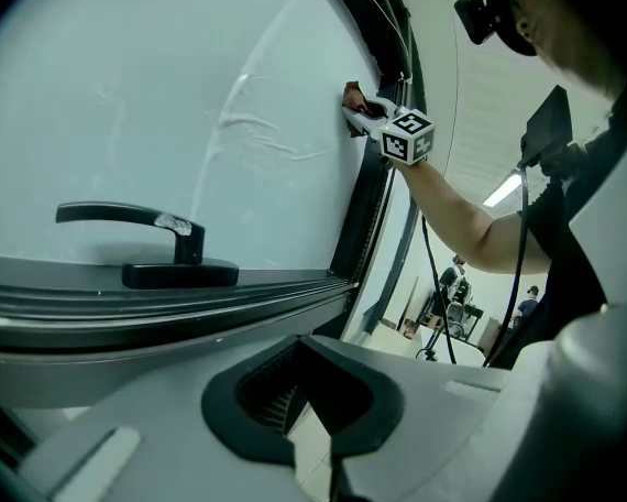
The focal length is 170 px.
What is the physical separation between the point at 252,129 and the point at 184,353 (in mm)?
278

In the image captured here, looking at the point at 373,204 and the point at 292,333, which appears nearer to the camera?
the point at 292,333

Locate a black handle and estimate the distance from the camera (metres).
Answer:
(179, 274), 0.121 metres

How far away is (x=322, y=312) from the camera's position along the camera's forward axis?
0.370 m

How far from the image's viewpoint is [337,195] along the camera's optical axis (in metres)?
0.408

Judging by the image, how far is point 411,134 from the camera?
0.739 ft

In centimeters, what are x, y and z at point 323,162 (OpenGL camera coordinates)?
(2.4, 18.6, -32.8)

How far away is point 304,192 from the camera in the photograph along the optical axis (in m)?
0.306

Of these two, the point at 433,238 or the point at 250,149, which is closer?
the point at 250,149

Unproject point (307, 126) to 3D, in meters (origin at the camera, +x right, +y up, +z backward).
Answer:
(-0.007, 0.225, -0.260)

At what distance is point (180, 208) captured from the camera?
0.148 metres

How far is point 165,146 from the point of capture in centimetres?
11.6

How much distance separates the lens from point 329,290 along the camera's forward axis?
1.104ft

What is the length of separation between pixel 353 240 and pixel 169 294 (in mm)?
443

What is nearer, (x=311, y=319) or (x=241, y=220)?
(x=241, y=220)

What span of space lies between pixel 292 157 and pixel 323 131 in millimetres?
112

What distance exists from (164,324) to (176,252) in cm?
6.4

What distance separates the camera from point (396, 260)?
2.138 metres
